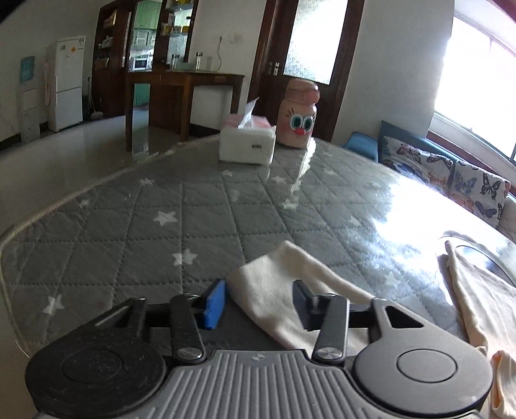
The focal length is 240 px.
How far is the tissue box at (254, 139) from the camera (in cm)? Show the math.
True size ≈ 8.5 cm
Endpoints: (220, 137), (275, 141)
Size in the image = √((275 - 220)² + (141 - 137)²) = 55 px
Distance from the camera = focal length · true size / size in the image = 240 · 8.5 / 55 = 37.1 cm
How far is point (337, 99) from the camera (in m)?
1.734
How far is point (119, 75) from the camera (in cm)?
271.9
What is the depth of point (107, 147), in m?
2.047
